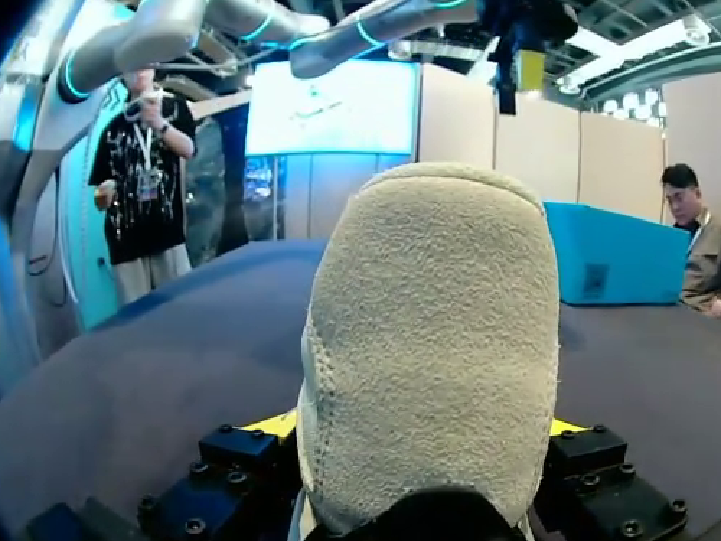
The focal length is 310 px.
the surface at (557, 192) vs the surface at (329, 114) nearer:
surface at (329, 114)
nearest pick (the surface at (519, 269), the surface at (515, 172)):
surface at (519, 269)
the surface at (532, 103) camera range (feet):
6.1
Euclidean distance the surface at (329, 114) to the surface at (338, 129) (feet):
0.4
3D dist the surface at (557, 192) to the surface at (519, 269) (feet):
8.3
